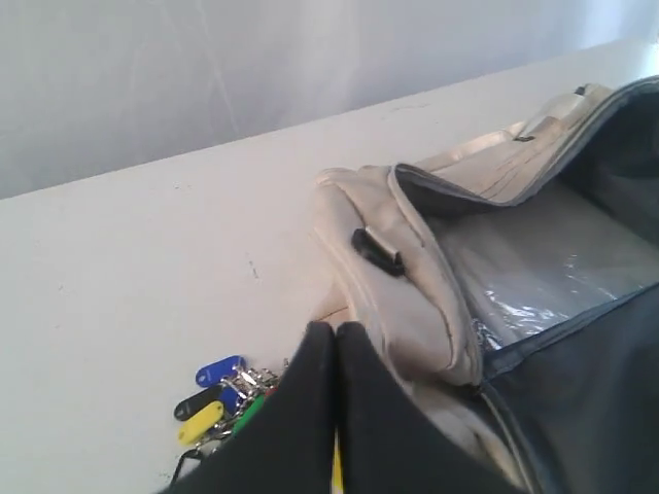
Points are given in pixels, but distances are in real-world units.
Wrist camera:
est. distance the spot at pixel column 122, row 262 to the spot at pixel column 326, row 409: 22.1in.
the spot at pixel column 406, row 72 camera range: 33.5in.
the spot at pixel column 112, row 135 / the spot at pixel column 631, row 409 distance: 28.1in.
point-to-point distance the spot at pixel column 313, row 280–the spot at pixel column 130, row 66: 16.0in.
